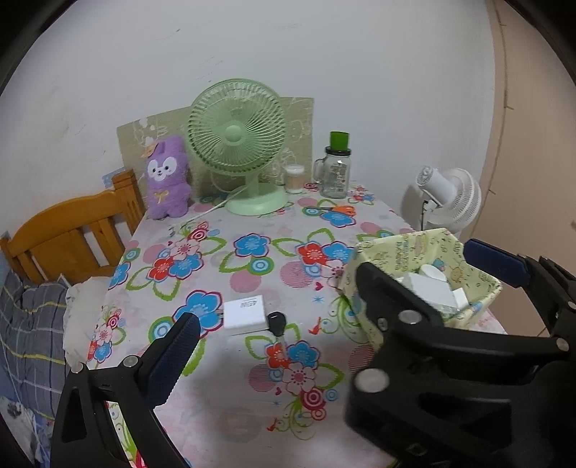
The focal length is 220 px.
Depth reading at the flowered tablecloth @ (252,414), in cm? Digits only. 19.6
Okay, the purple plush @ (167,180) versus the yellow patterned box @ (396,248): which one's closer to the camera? yellow patterned box
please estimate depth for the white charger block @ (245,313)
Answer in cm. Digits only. 27.6
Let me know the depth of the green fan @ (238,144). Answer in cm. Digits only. 38.3
